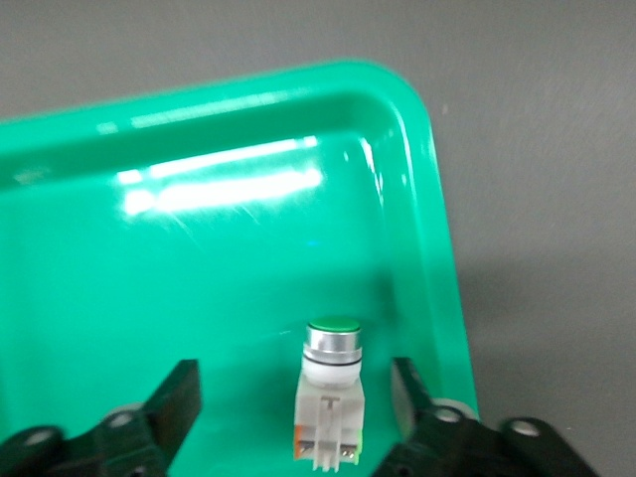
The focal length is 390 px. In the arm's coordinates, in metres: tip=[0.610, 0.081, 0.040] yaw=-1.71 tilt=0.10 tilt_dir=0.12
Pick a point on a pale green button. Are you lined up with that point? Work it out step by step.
Pale green button: pixel (331, 393)
Spot straight below the gripper: (299, 377)
Offset right in the image ~ 0.015 m
Offset up in the image ~ -0.005 m
Image right, in the arm's axes = (cos(yaw), sin(yaw)) = (cos(-1.71), sin(-1.71)) = (-0.139, -0.990)
Image up, in the arm's axes = (-sin(yaw), cos(yaw)) = (0.990, -0.139)
Move = offset right * image right + offset up * image up = 0.015 * (-0.139, -0.990) + (-0.005) * (0.990, -0.139) = (-0.007, -0.014) m
New position = tip + move = (0.610, 0.081) + (-0.007, -0.014) = (0.603, 0.067) m
Distance to move = sqrt((-0.007)**2 + (-0.014)**2) = 0.016 m
Lined up (within 0.02 m)? 0.016 < 0.02, so yes
